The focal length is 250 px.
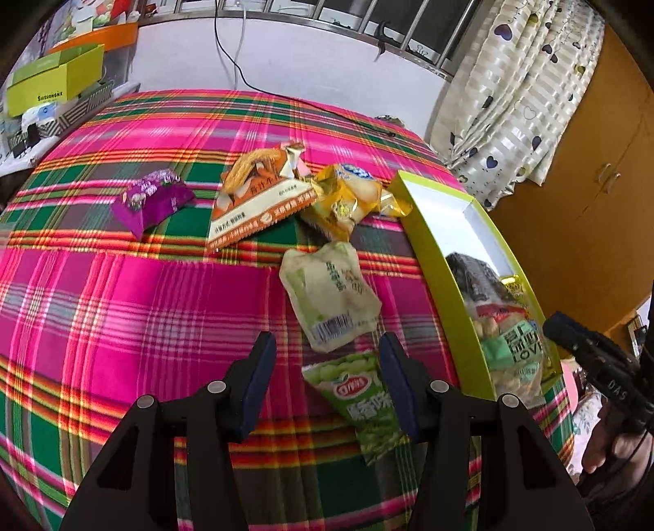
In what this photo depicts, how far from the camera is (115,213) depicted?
14.9 centimetres

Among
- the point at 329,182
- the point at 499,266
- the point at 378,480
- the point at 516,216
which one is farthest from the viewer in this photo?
the point at 516,216

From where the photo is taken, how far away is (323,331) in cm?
15.1

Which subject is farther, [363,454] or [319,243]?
[319,243]

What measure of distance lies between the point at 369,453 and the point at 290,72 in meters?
0.83

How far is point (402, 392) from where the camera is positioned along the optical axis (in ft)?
0.27

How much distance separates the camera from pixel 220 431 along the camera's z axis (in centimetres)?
5.6

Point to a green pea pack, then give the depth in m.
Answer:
[359,400], 0.119 m

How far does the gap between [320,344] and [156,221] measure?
0.522ft

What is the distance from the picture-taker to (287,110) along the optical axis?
1.311 feet

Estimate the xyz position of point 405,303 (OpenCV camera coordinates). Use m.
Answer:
(0.067, 0.024, 0.202)

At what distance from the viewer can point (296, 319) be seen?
0.540ft

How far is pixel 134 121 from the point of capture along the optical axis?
26.0 centimetres

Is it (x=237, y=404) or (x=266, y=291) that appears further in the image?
(x=266, y=291)

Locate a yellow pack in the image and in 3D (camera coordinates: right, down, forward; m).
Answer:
(347, 200), at (0.016, -0.054, 0.176)

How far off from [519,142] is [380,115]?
0.53 meters

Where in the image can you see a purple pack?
(151,200)

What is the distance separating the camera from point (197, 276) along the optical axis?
0.16 metres

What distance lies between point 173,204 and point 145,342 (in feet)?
0.38

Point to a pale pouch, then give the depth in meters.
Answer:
[331, 294], 0.161 meters

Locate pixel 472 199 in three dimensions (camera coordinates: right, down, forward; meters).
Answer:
(0.224, -0.115, 0.324)

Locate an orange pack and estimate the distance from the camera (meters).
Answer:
[257, 196], 0.160 meters
